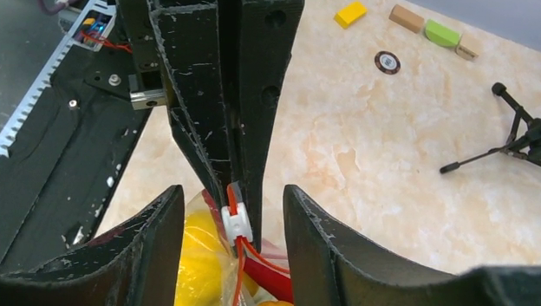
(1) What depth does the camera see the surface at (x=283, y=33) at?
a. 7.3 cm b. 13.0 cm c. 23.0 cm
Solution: b.
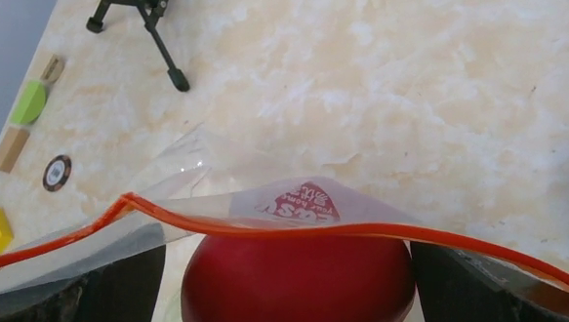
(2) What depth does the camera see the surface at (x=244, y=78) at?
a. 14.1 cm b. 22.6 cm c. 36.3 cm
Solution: c.
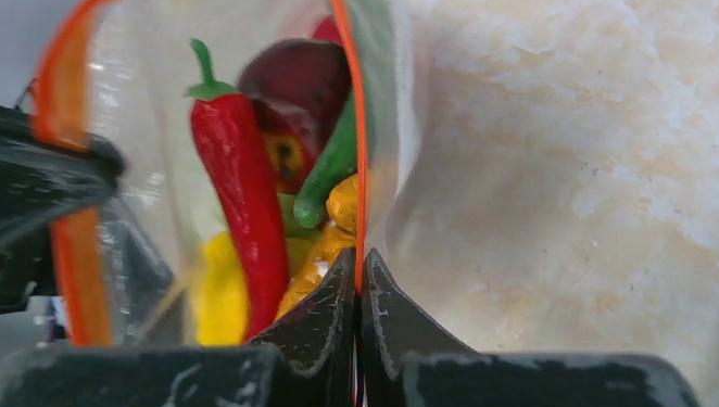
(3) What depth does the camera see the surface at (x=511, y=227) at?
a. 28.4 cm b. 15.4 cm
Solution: a.
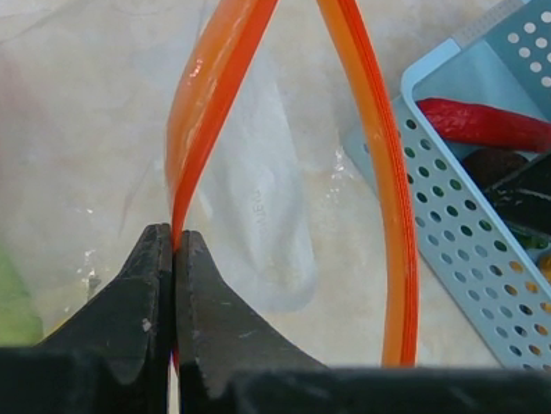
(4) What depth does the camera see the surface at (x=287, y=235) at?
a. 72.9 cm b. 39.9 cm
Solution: b.
